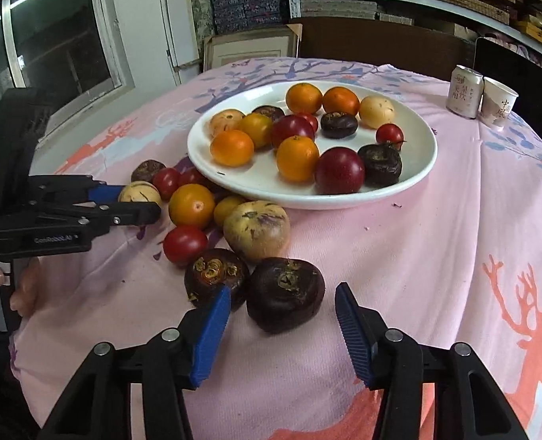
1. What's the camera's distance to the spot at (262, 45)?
around 1101 millimeters
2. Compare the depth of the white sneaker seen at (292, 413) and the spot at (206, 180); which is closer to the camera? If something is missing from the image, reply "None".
None
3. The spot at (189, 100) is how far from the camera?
around 424 millimeters
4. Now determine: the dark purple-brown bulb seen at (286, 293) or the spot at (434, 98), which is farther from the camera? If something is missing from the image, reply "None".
the spot at (434, 98)
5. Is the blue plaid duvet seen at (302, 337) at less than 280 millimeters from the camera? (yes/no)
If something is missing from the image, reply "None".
None
